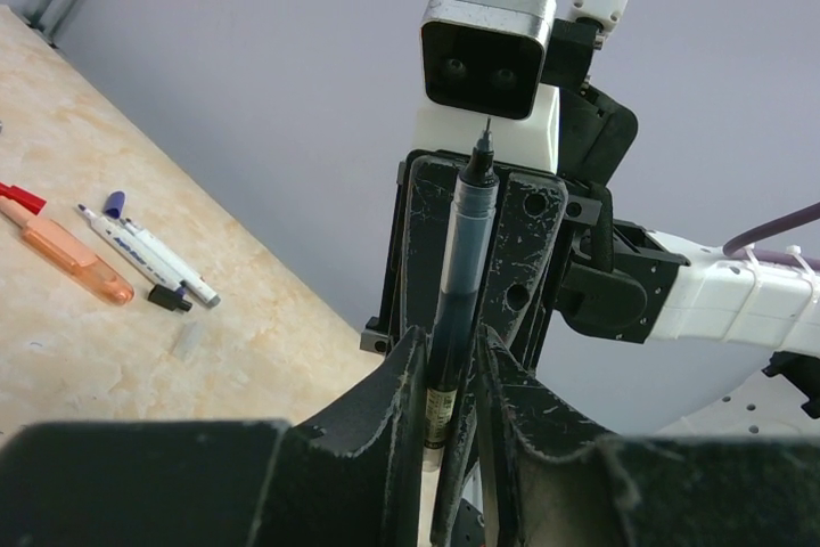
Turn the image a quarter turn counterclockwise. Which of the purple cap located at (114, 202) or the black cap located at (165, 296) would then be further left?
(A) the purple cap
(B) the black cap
A
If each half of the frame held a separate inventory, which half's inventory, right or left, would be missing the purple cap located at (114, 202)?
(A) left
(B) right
B
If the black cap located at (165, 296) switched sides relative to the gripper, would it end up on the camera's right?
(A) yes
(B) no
A
